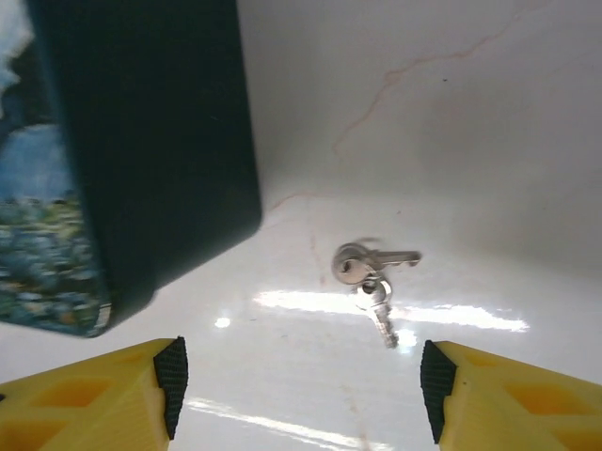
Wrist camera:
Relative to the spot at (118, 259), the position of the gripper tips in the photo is lower.
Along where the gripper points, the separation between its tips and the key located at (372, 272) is 4.4 centimeters.
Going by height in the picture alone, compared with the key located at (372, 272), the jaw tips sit lower.
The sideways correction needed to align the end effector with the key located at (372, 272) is 2.5 centimeters to the right.
